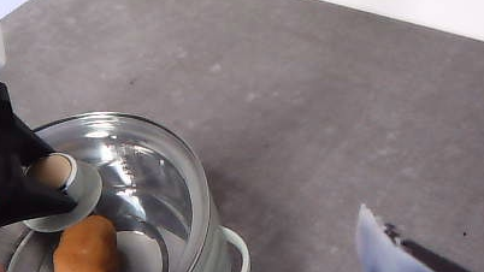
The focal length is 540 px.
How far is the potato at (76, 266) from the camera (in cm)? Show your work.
Physical size: about 5.8 cm
Endpoints: (53, 266), (119, 266)
Size in pixels = 119 - 53 = 66 px
Depth = focal length * physical size / size in pixels = 540 * 5.8 / 66 = 47.5 cm
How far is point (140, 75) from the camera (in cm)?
79.0
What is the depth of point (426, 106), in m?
0.647
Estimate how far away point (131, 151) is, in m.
0.518
